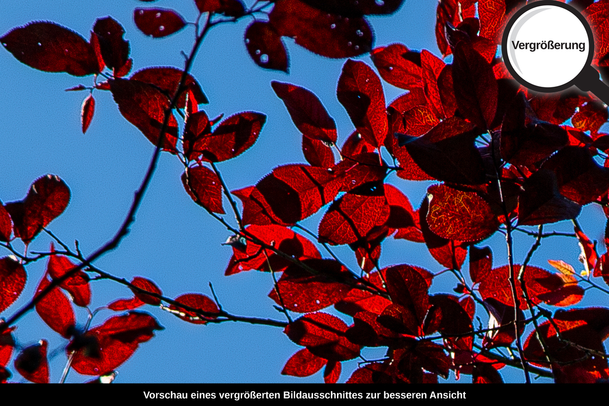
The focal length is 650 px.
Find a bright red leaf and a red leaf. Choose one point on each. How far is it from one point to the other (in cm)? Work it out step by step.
Bright red leaf: at (306, 112), depth ≈ 36.9 cm
Red leaf: at (535, 288), depth ≈ 42.4 cm
Offset in the image plane ≈ 18.3 cm
Depth offset = 42.4 - 36.9 = 5.5 cm
Distance = sqrt(offset in the image plane^2 + depth offset^2) = sqrt(18.3^2 + 5.5^2) = 19.1 cm
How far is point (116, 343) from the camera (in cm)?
37.3
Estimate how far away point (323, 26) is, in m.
0.299
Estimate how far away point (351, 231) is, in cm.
38.0
